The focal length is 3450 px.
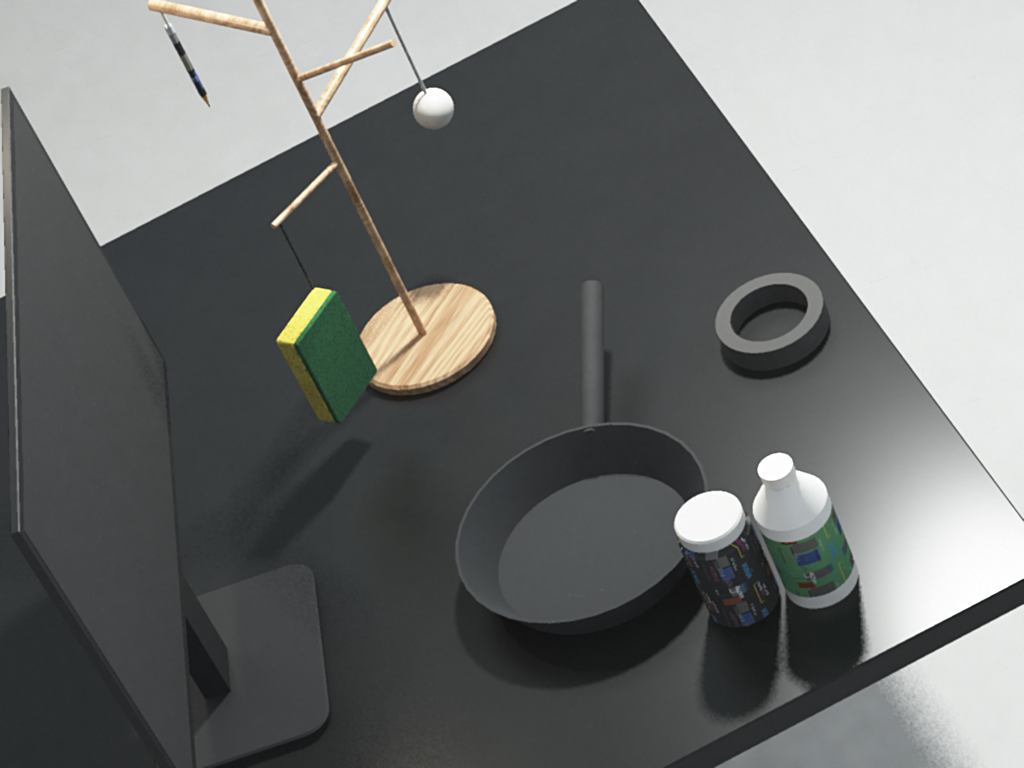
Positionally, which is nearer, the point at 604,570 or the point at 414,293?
the point at 604,570

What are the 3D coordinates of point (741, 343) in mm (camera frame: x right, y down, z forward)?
(215, -38, 3225)

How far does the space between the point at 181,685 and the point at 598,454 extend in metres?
0.48

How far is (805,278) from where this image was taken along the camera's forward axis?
325.8cm

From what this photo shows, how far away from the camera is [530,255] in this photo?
11.335ft

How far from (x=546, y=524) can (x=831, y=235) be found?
4.292 ft

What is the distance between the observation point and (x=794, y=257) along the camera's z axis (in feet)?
10.89

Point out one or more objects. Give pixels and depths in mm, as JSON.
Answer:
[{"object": "pan", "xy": [581, 514], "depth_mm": 3166}, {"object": "pencil", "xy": [186, 63], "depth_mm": 3255}]

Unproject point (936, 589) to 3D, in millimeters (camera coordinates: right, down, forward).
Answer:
(365, 177, 2962)

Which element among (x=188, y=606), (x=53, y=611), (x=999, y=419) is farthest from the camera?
(x=999, y=419)

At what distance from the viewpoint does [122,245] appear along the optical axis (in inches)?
145.42

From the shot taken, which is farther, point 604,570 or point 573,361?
point 573,361

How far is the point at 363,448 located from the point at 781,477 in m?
0.57

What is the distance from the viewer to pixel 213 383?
137.03 inches

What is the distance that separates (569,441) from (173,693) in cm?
48.7

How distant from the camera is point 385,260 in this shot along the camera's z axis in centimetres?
333.1

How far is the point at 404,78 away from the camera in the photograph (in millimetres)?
4924

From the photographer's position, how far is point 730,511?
294.4 centimetres
